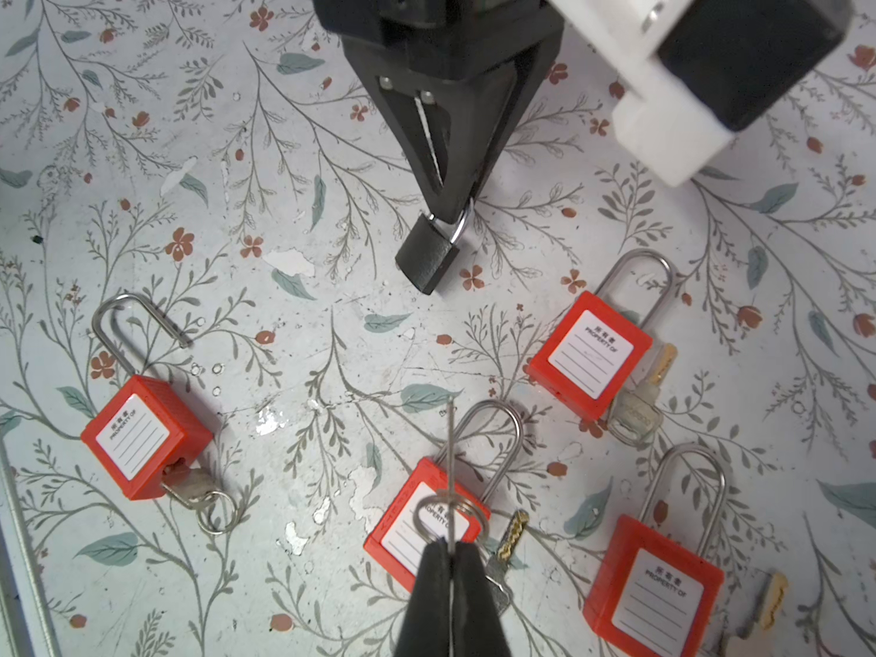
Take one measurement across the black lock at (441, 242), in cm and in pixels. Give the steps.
Actual size ~ 2.8 cm
Edges: (413, 226), (458, 253)
Size in the image = sqrt((458 - 413)**2 + (253 - 226)**2) = 52 px
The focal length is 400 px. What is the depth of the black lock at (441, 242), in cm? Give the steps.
Depth = focal length * actual size / size in the image = 400 * 2.8 / 52 = 21.5 cm
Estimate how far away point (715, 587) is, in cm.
15.7
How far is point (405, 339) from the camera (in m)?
0.21
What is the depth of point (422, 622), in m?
0.07
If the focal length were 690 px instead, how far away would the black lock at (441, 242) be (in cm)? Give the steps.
Depth = focal length * actual size / size in the image = 690 * 2.8 / 52 = 37.2 cm
